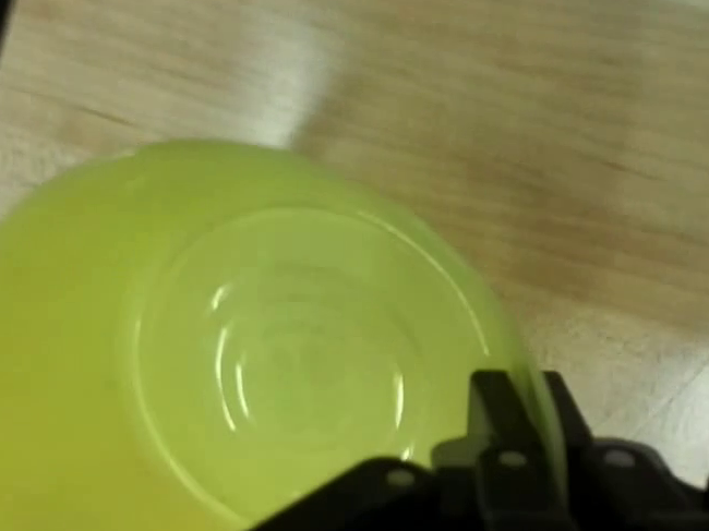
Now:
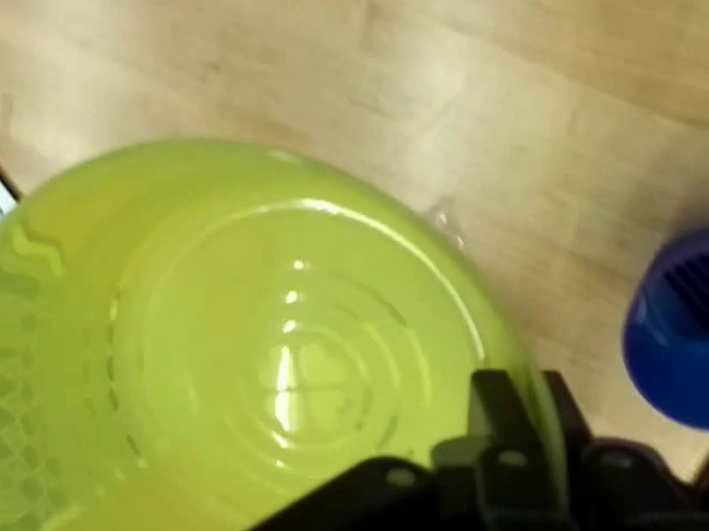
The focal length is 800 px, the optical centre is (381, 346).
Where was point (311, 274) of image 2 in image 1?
moved
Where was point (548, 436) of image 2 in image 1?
on the gripper
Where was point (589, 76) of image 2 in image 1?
out of view
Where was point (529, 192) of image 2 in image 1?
out of view
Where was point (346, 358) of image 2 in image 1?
moved
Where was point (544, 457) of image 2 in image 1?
on the gripper
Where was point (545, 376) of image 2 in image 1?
on the gripper
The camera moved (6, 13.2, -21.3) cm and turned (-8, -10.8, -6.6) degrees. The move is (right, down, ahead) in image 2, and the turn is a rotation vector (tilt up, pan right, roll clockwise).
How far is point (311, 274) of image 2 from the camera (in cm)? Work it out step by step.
In image 1: it moved, so can't triangulate
Depth by eye ~ 18.7 cm
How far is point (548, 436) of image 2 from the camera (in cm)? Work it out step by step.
In image 1: it moves with the camera, so can't triangulate
Depth by eye ~ 14.6 cm
